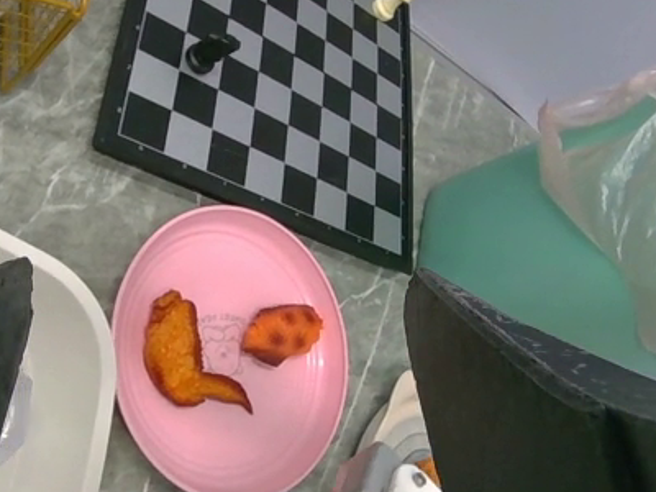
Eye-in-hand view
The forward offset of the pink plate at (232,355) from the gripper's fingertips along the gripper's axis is 13 centimeters.
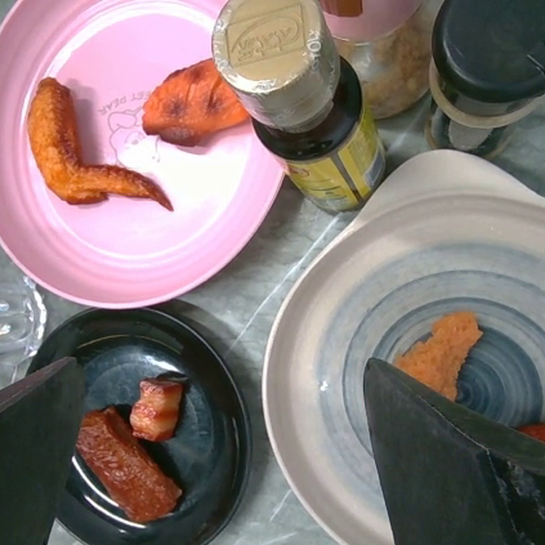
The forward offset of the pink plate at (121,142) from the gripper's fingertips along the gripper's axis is 18 centimeters.
